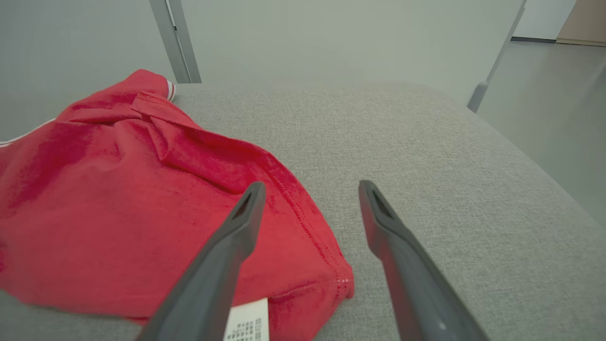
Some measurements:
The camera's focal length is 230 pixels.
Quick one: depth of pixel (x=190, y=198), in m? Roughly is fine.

0.16m

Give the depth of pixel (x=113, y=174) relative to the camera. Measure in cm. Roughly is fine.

15cm

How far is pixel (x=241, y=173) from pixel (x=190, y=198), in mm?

45mm

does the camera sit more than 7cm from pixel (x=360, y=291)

Yes

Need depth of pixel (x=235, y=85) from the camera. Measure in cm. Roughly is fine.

39cm

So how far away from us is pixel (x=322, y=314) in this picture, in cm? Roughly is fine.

13cm

